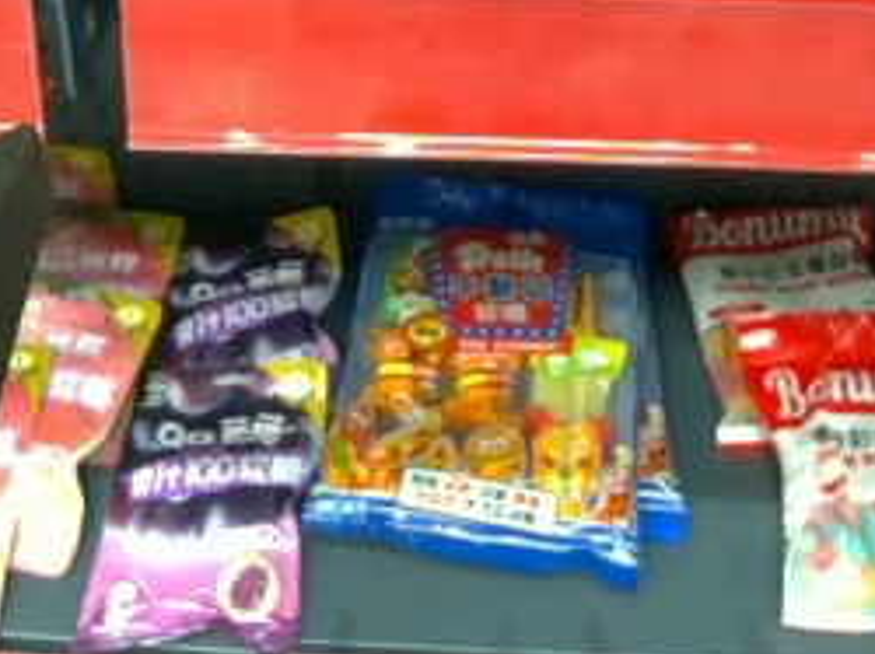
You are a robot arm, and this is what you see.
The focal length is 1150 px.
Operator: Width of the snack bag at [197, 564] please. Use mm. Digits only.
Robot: 77
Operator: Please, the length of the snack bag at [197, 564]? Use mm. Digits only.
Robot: 113
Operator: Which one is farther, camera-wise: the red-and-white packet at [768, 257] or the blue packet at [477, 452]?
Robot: red-and-white packet
